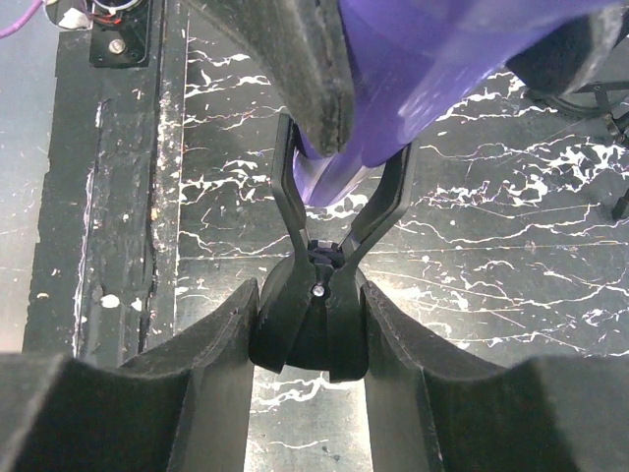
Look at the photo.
**What's the 3D distance the surface at (248,86) to the surface at (362,312) (centimetres)?**
39.2

**How far does the camera sit from the surface at (226,98) (centimetres)?**
44.4

**What's the z-distance of the surface at (483,118) from the camera (centimetres)?**
42.7

**In the actual world, the surface at (226,98) is how far from the surface at (407,232) (centimetres)?**
25.5

**I'm wondering how far the surface at (483,118) is from the surface at (301,287). Answer in centimetres.**
39.2

